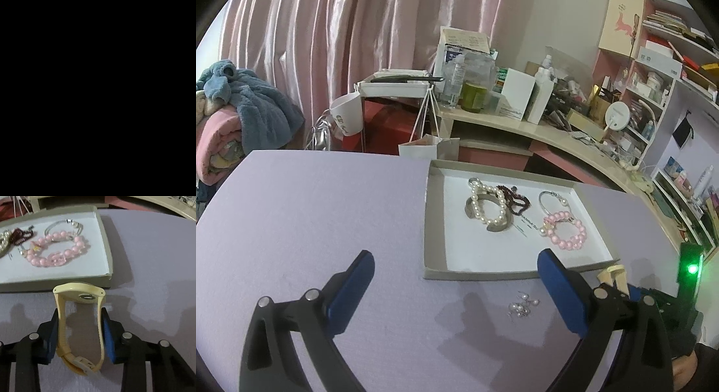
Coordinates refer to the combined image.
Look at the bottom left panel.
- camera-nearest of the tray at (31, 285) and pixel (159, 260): The tray at (31, 285)
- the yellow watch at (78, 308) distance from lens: 140 mm
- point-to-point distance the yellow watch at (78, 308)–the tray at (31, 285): 61 mm
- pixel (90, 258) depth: 176 mm
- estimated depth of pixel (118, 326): 96 mm
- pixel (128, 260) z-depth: 179 mm
